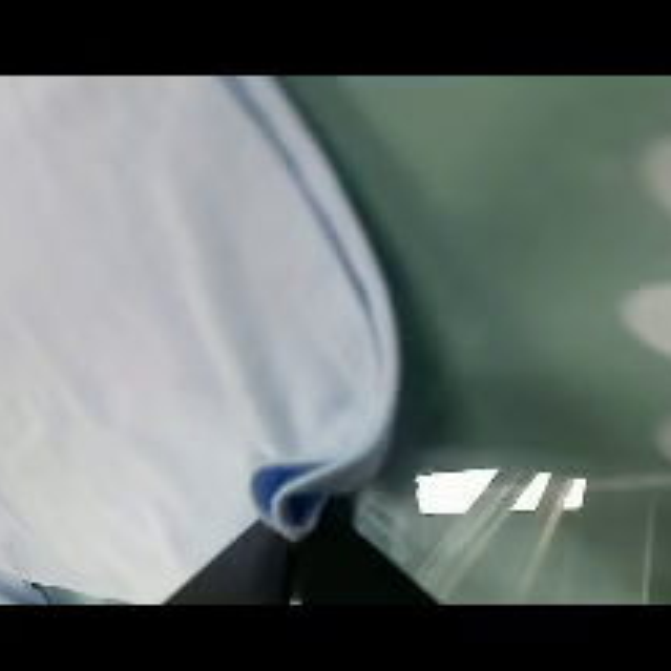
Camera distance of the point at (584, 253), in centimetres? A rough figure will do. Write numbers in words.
Twelve centimetres
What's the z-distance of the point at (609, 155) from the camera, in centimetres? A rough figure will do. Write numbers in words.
Eleven centimetres
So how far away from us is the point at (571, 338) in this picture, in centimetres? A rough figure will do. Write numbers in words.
Thirteen centimetres
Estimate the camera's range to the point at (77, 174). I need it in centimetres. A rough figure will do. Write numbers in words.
Nineteen centimetres
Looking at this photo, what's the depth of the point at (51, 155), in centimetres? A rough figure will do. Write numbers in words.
Nineteen centimetres
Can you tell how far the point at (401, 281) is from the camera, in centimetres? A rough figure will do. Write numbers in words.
Fourteen centimetres
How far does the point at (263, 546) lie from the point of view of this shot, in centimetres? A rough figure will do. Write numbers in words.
Fifteen centimetres
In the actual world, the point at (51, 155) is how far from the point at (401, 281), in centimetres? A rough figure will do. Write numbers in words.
Eleven centimetres
